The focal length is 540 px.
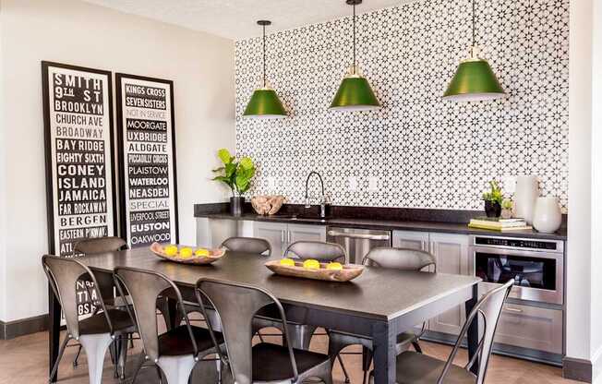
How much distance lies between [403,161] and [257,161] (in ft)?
6.32

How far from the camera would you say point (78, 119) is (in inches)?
192

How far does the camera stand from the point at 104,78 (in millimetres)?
5109

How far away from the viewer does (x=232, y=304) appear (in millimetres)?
2326

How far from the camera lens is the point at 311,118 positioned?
5785 millimetres

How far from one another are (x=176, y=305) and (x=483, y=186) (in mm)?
2699

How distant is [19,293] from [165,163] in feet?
6.08

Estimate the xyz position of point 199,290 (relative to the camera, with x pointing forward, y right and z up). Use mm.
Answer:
(2432, -455, -443)

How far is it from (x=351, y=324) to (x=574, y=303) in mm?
2175

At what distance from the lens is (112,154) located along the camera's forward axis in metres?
5.18

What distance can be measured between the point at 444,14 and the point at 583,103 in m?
1.71

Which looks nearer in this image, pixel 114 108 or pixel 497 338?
pixel 497 338

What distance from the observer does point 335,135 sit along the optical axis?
5590mm

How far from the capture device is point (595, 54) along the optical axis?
3498 mm

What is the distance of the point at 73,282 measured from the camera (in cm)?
311

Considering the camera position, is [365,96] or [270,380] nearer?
[270,380]

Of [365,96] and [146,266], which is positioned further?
[365,96]

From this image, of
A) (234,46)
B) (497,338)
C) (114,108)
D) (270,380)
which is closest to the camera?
(270,380)

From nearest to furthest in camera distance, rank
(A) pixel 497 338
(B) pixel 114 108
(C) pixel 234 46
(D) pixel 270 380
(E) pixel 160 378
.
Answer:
1. (D) pixel 270 380
2. (E) pixel 160 378
3. (A) pixel 497 338
4. (B) pixel 114 108
5. (C) pixel 234 46

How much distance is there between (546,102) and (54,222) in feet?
13.9

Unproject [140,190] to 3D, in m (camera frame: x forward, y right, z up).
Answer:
(5.41, -1.60, 0.01)

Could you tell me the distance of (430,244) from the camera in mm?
4332

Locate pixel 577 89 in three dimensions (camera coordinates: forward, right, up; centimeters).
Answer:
(354, 181, 67)
